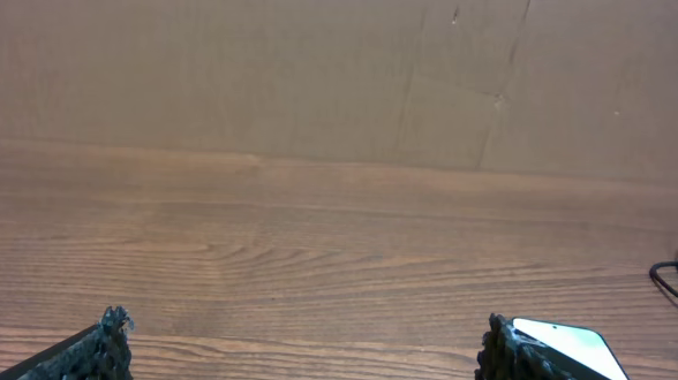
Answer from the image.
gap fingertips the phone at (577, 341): 32.1 centimetres.
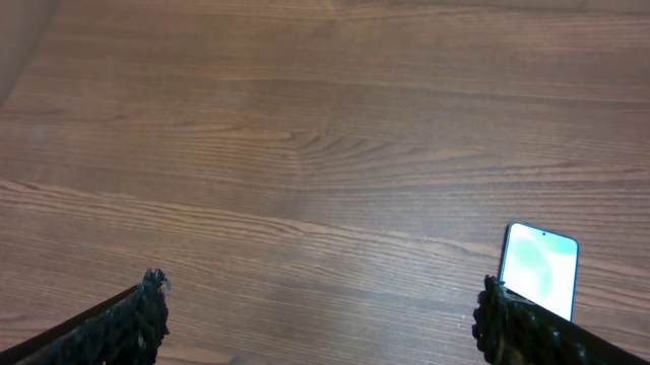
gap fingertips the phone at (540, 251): 37.2 centimetres.
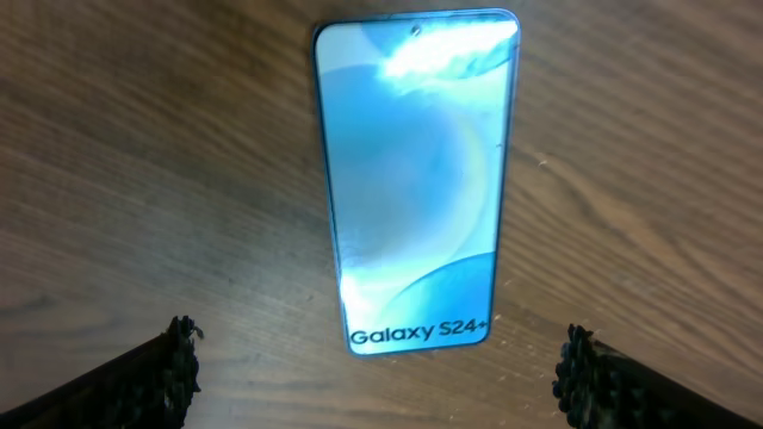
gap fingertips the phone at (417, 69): 10.0 centimetres.
